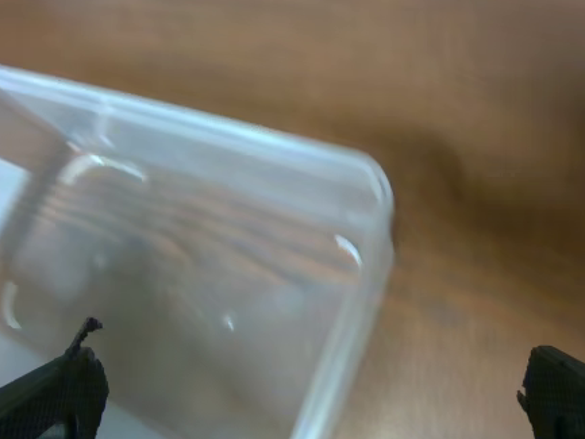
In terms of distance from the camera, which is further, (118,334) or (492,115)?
(118,334)

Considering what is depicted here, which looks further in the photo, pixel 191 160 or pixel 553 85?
pixel 191 160

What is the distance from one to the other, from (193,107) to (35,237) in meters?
0.17

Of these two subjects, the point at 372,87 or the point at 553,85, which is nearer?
the point at 553,85

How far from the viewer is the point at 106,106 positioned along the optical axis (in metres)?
0.24

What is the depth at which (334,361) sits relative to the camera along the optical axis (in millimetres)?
252

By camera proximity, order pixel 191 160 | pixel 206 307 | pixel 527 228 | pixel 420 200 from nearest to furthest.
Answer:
1. pixel 527 228
2. pixel 420 200
3. pixel 206 307
4. pixel 191 160

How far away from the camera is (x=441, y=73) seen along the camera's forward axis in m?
0.28

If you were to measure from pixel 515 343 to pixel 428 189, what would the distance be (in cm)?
9.8

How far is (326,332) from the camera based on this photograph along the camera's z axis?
0.26 metres

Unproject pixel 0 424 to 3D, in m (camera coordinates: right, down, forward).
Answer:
(-0.043, 0.031, 0.066)

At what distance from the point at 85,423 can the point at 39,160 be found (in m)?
0.32

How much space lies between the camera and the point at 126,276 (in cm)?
32.3

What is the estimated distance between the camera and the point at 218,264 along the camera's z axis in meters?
0.30

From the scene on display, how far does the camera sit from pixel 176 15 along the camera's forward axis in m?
0.39

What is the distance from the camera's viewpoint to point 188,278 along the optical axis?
0.30 metres

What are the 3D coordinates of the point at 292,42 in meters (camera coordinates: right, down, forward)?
(0.000, -0.135, 0.336)

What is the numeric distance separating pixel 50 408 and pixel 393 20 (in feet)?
1.02

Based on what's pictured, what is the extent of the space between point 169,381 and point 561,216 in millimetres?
256

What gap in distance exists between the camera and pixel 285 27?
34.4cm

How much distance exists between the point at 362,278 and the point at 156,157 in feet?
0.63

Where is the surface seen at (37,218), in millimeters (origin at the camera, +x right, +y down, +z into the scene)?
(-214, -1, 375)

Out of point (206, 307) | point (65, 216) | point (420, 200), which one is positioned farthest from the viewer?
point (65, 216)
